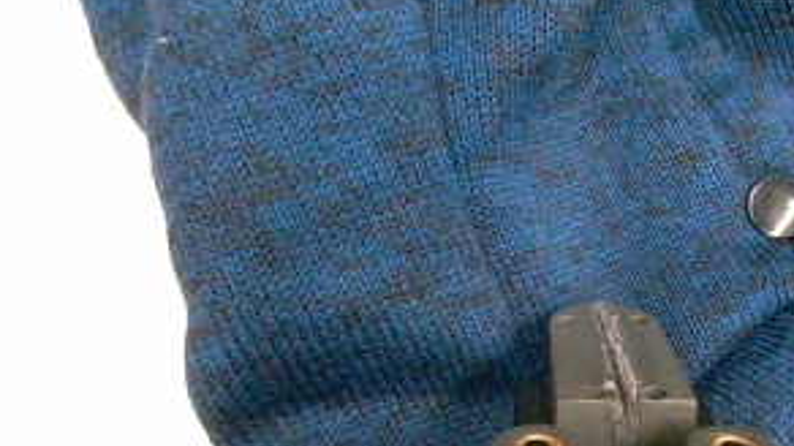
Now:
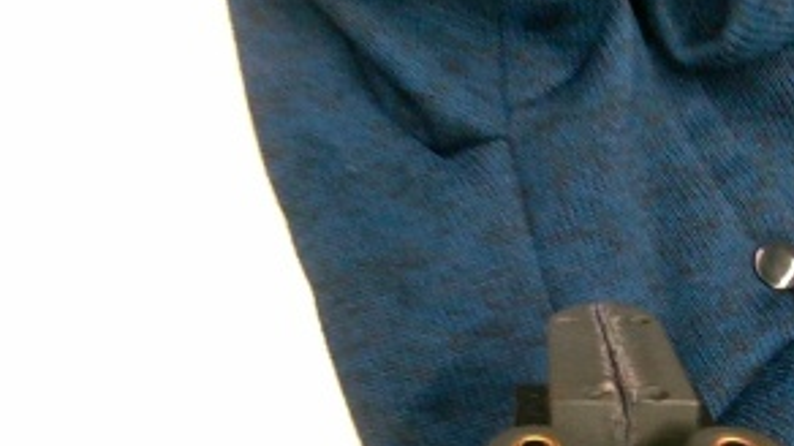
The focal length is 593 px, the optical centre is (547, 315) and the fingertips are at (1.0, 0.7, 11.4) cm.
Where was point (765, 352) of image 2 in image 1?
[753, 314]
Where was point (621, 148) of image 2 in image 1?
[582, 48]
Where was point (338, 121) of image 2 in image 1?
out of view
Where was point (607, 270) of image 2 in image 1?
[550, 203]
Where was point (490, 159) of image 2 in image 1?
[394, 24]
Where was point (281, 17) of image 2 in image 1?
out of view
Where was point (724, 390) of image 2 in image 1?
[698, 357]
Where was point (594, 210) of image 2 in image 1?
[536, 122]
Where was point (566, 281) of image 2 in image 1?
[499, 215]
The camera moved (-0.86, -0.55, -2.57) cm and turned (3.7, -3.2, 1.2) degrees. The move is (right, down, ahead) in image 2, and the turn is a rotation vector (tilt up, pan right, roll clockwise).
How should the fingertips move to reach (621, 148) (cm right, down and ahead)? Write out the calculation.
Match in image 1: (582, 48)
Lens distortion: small
Without the rotation = (582, 48) rotated by (-3.7, 3.2, -1.2) degrees = (609, 91)
Shift in y = 91 - 148 = -57 px
Pixels from centre = 91 - 315 = -224 px
Depth = (focal length · move down - pixels from centre · move ahead) / shift = (593 · (-0.55) - (-224) · (-2.57)) / (-57) = (-326.15 - 575.68) / (-57) = -901.83 / (-57) = 15.8 cm
Right of the camera = (x - centre x) · depth / focal length = (621 - 547) · 15.8 / 593 = 2.0 cm
Down from the camera = (y - centre y) · depth / focal length = (148 - 315) · 15.8 / 593 = -4.4 cm
Offset = (right, down, depth) - fingertips = (2.0, -4.4, 15.8) - (1.0, 0.7, 11.4) = (1.0, -5.1, 4.4) cm
Between the fingers? no
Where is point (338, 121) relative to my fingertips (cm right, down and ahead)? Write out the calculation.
Match in image 1: out of view, so can't triangulate
Estimated depth ≈ 15.1 cm
Right of the camera = (x - centre x) · depth / focal length = (338 - 547) · 15.1 / 593 = -5.3 cm
Down from the camera = (y - centre y) · depth / focal length = (121 - 315) · 15.1 / 593 = -4.9 cm
Offset = (right, down, depth) - fingertips = (-5.3, -4.9, 15.1) - (1.0, 0.7, 11.4) = (-6.3, -5.6, 3.7) cm
Between the fingers? no
